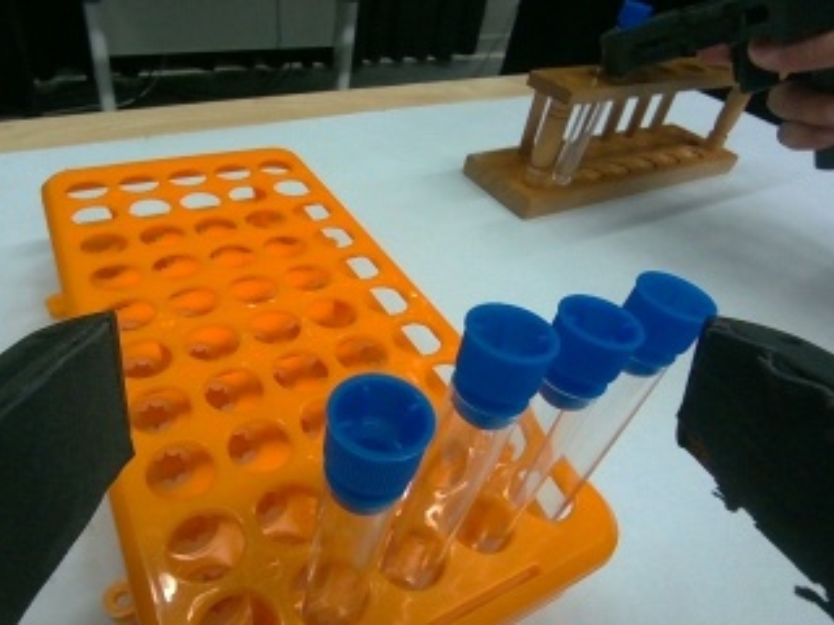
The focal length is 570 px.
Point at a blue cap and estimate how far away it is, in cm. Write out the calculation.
Pixel: (379, 410)
Opposite edges: (379, 376), (379, 509)
Apparent size = 509 - 376 = 133 px
Physical size ≈ 2.0 cm
Depth = focal length × physical size / apparent size = 570 × 2.0 / 133 = 8.6 cm
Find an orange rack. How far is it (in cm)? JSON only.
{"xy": [212, 246], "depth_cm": 23.1}
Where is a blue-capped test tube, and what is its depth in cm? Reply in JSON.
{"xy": [600, 332], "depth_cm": 10.9}
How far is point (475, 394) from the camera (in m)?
0.097
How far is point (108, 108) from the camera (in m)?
1.602
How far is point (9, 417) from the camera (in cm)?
6.1
